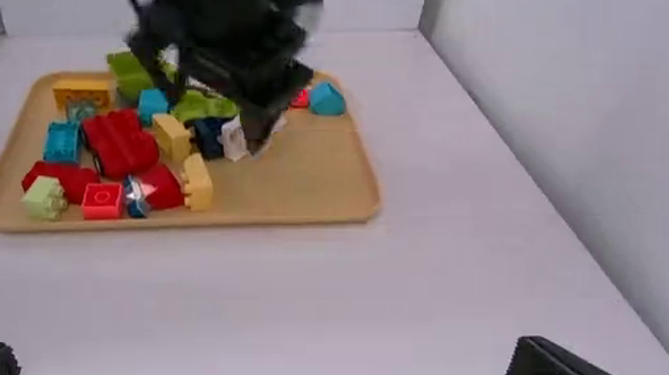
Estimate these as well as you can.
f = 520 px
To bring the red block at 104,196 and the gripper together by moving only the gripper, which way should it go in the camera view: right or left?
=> left
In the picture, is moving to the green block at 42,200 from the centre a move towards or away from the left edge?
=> towards
